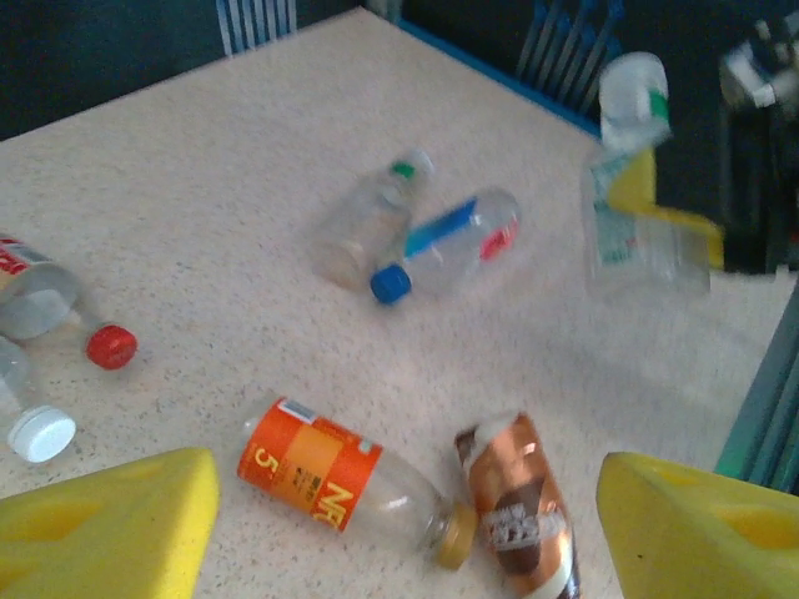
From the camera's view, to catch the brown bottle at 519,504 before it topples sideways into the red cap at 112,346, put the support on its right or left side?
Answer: left
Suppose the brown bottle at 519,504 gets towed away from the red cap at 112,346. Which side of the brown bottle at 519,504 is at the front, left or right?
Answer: right
